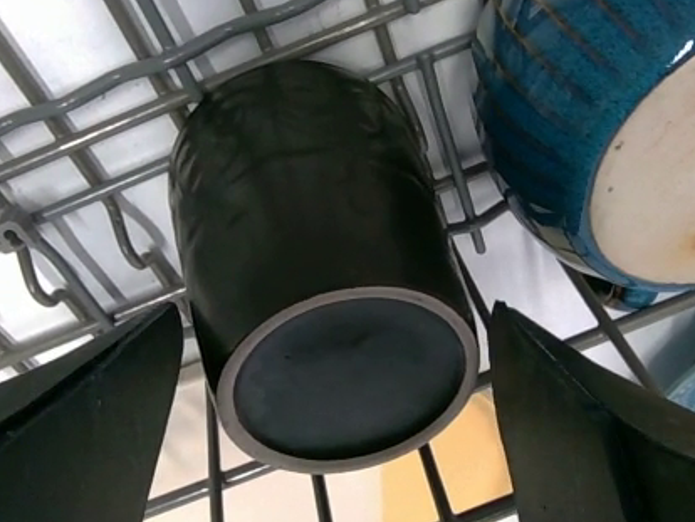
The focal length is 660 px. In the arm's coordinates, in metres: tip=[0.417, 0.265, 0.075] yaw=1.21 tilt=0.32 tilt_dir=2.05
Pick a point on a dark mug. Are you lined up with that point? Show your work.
Dark mug: pixel (333, 323)
Going straight down, the gripper lands at: (332, 318)
Gap right in the image ≈ -0.004 m
Gap up in the image ≈ 0.024 m
Image right, in the arm's axes = (cos(yaw), sin(yaw)) = (cos(1.21), sin(1.21)) = (0.353, 0.936)
Image up, in the arm's axes = (-sin(yaw), cos(yaw)) = (-0.936, 0.353)
Move = gap right × image right + gap up × image up = -0.004 × (0.353, 0.936) + 0.024 × (-0.936, 0.353) = (-0.024, 0.005) m
New position = tip + move = (0.417, 0.265) + (-0.024, 0.005) = (0.393, 0.270) m
Distance to move = √((-0.024)² + 0.005²) = 0.025 m
Lined up (within 0.02 m)? 0.025 ≥ 0.02, so no
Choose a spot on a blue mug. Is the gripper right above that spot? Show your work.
Blue mug: pixel (675, 51)
Going straight down, the gripper lands at: (332, 318)
Gap right in the image ≈ 0.058 m
Gap up in the image ≈ 0.061 m
Image right, in the arm's axes = (cos(yaw), sin(yaw)) = (cos(1.21), sin(1.21)) = (0.353, 0.936)
Image up, in the arm's axes = (-sin(yaw), cos(yaw)) = (-0.936, 0.353)
Move = gap right × image right + gap up × image up = 0.058 × (0.353, 0.936) + 0.061 × (-0.936, 0.353) = (-0.037, 0.076) m
New position = tip + move = (0.417, 0.265) + (-0.037, 0.076) = (0.380, 0.341) m
Distance to move = √((-0.037)² + 0.076²) = 0.085 m
Lined up (within 0.02 m)? 0.085 ≥ 0.02, so no
